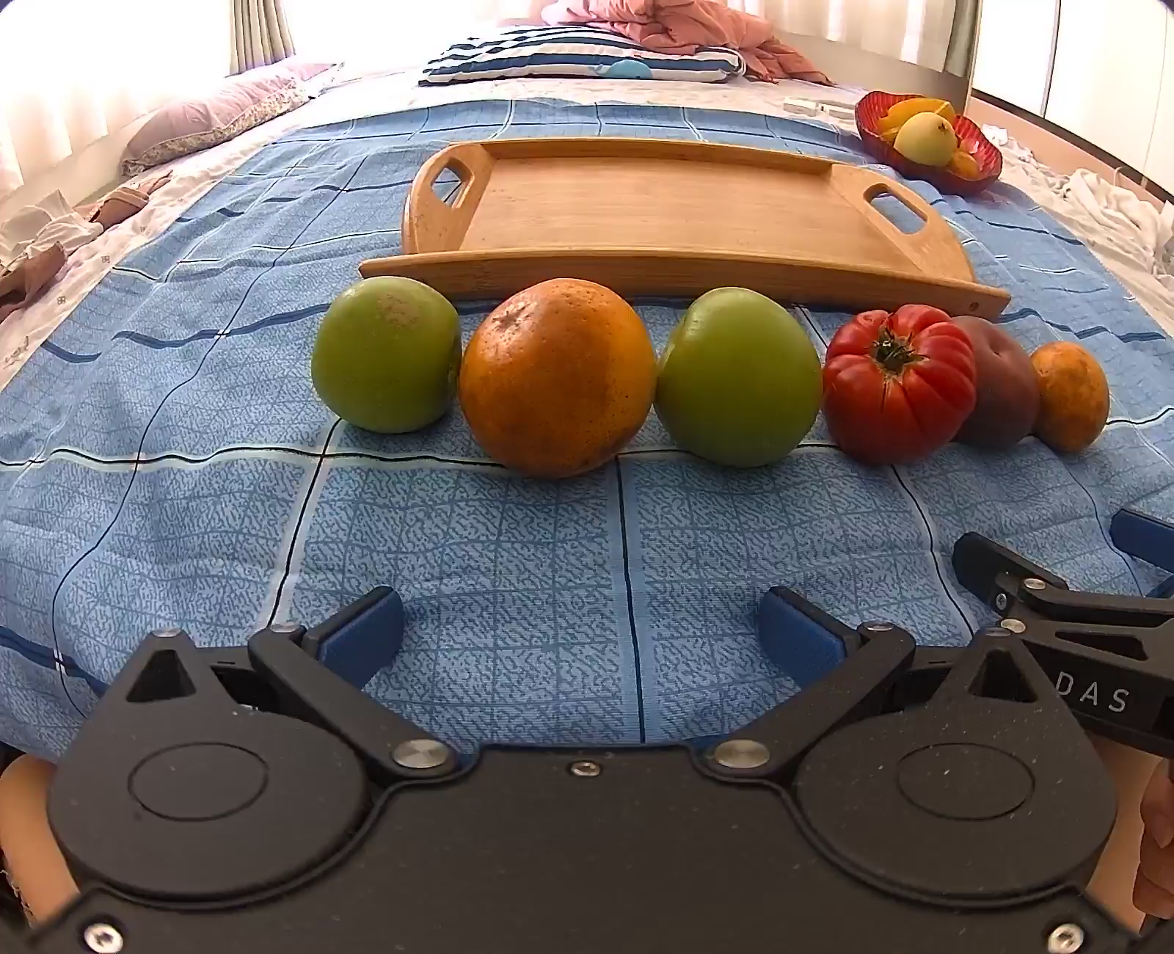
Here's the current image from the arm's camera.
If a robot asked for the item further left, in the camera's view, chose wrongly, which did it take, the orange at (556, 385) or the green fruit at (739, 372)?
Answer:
The green fruit
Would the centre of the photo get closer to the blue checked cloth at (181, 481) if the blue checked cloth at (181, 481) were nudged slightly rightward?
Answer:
Yes
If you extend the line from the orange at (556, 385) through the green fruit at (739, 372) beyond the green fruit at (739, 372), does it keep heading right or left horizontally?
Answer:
Right
